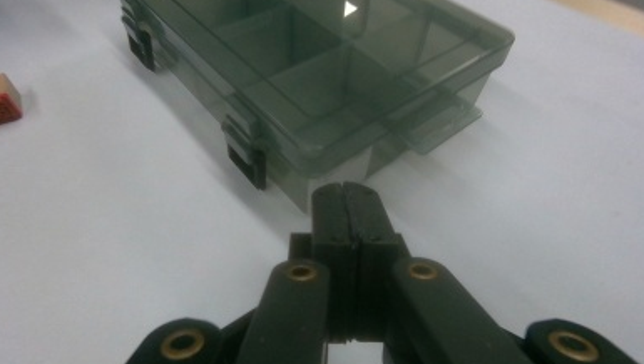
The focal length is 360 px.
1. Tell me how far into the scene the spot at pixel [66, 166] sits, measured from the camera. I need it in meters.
roughly 0.178 m
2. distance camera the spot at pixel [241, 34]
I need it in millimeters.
roughly 191 mm
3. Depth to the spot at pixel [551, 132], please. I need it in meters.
roughly 0.213 m
